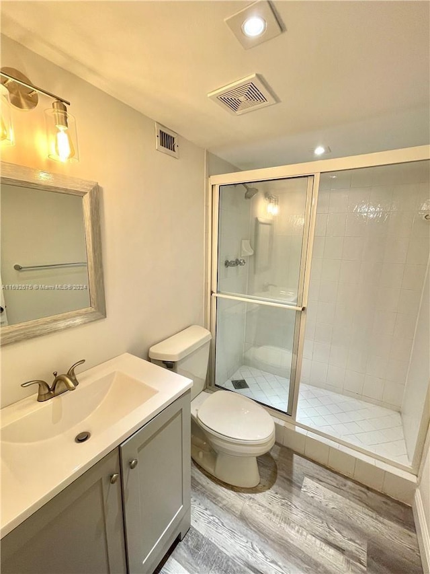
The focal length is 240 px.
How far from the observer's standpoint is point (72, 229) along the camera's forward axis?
1.10m

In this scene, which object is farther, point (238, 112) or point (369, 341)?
point (369, 341)

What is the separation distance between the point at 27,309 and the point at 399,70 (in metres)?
1.80

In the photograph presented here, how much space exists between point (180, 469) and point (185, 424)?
213 millimetres

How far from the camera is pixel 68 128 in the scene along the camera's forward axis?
973 millimetres

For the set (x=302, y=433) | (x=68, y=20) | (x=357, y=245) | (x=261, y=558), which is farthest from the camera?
(x=357, y=245)

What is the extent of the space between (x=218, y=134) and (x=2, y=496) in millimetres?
1908

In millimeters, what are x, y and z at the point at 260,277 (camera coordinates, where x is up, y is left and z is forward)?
(87, -417, 2213)

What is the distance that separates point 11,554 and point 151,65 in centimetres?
162

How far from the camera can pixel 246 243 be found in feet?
7.52

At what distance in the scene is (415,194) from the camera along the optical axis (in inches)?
74.2

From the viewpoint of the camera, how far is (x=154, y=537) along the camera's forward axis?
1.05 meters

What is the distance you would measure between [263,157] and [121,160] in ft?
4.08

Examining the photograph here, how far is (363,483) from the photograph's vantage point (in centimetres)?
156

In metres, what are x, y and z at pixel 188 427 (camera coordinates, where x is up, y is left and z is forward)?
(-0.69, 0.13, 1.19)

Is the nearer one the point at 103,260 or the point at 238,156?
the point at 103,260

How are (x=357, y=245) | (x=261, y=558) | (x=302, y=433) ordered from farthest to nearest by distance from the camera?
(x=357, y=245) > (x=302, y=433) > (x=261, y=558)

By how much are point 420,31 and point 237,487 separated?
2.30 m

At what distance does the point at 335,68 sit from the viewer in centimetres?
99

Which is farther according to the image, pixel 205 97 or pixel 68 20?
pixel 205 97

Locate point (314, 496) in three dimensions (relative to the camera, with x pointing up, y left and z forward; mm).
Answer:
(-1281, -612, 1475)

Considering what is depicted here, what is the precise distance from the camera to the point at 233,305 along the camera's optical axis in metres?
2.21

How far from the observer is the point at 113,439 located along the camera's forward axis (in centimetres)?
82
